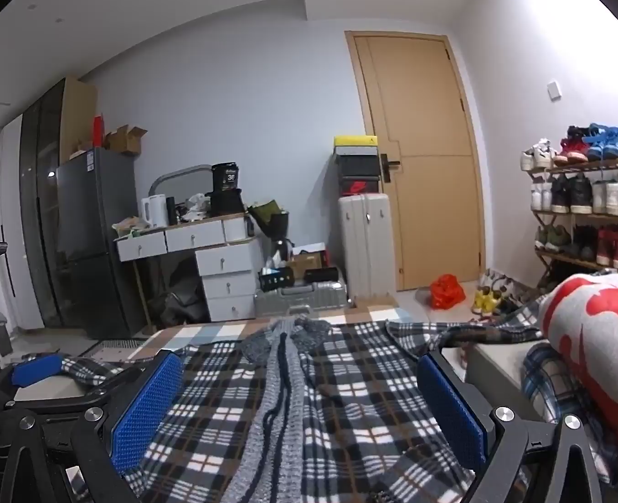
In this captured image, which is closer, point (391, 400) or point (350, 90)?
point (391, 400)

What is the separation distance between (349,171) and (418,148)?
25.96 inches

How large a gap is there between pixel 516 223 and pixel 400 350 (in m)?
1.600

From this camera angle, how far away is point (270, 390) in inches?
15.06

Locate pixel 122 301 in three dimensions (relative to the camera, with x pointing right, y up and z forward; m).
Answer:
(-1.268, -0.325, 1.594)

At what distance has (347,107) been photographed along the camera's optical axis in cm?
176.7

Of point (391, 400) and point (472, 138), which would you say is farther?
point (472, 138)

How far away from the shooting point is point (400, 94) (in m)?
1.726

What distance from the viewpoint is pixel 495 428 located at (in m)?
0.059

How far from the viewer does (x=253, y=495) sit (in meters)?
0.196

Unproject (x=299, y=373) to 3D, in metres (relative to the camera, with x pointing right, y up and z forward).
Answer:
(-0.014, -0.192, 0.417)

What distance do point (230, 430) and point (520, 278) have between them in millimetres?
1874

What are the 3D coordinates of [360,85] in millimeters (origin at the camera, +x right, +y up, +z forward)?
(367, 1185, 1732)

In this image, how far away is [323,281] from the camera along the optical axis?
1361 millimetres

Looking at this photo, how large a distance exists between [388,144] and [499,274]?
1161mm

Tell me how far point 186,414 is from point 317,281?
1057 millimetres

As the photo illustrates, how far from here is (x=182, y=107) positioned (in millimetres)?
1785

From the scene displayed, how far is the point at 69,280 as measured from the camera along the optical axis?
63.34 inches

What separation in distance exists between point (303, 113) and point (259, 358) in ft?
5.702

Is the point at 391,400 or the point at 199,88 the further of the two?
the point at 199,88

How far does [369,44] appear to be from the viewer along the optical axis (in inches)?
65.47
